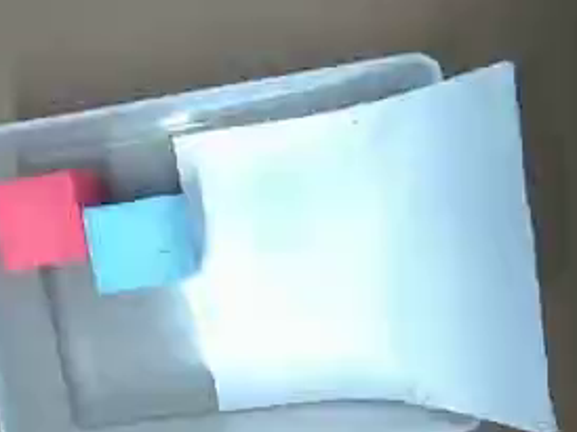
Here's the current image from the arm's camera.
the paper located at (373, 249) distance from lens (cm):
61.4
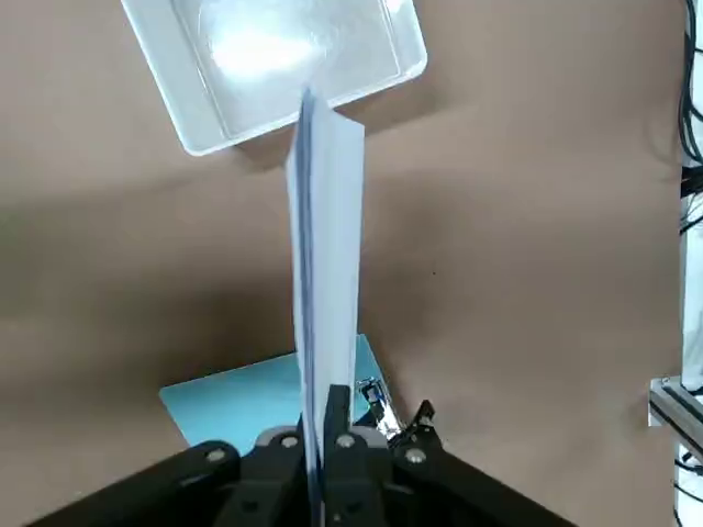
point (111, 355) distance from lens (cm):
58.3
